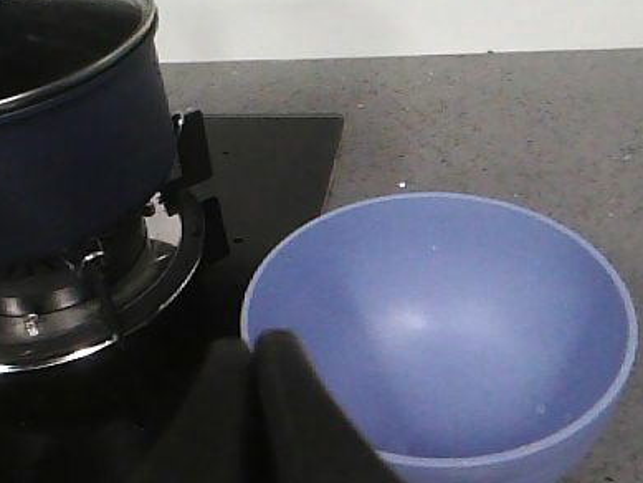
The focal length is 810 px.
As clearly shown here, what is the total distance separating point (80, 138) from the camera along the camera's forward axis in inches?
14.13

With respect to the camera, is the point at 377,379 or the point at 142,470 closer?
the point at 142,470

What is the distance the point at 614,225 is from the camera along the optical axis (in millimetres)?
469

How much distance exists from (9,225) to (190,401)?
0.301 metres

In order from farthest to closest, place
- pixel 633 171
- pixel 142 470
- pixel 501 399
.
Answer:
pixel 633 171 → pixel 501 399 → pixel 142 470

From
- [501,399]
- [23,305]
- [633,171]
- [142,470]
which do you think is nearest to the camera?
[142,470]

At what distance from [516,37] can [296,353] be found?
579mm

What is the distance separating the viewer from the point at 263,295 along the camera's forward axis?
13.64 inches

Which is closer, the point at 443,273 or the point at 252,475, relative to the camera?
the point at 252,475

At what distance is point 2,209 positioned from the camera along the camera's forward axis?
359 millimetres

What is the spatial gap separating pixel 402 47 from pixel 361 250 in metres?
0.323

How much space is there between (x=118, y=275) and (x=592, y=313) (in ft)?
0.798

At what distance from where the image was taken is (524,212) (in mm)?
366

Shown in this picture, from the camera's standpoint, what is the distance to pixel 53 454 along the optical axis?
37.2cm

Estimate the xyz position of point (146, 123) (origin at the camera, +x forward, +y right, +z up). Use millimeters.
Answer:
(395, -87, 59)

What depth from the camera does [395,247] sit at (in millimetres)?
386

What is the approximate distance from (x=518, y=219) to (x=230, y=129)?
27.2 cm

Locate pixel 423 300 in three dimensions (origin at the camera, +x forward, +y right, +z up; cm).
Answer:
(38.9, 4.8, -2.7)

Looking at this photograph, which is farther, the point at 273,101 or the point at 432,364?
the point at 273,101

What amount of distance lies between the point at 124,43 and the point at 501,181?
0.256m

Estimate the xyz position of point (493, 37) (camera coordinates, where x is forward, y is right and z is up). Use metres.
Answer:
(0.640, 0.135, 0.161)

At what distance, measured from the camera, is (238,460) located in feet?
0.274

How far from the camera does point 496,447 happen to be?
0.351 metres
